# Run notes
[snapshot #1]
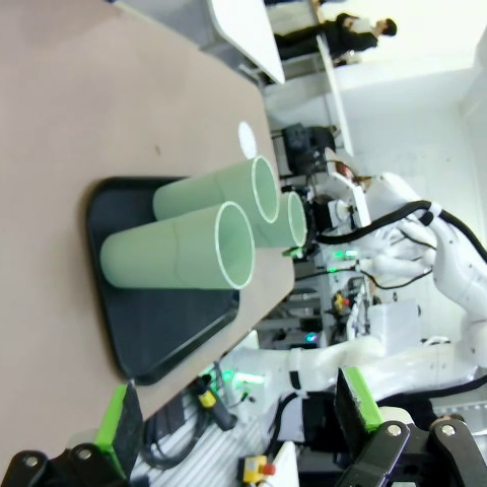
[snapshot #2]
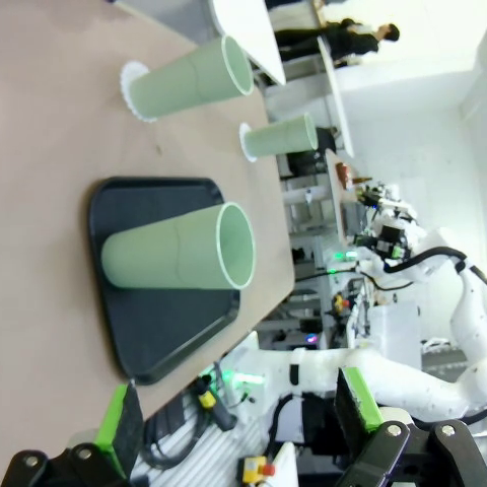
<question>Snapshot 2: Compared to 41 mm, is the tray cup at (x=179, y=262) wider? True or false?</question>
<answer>True</answer>
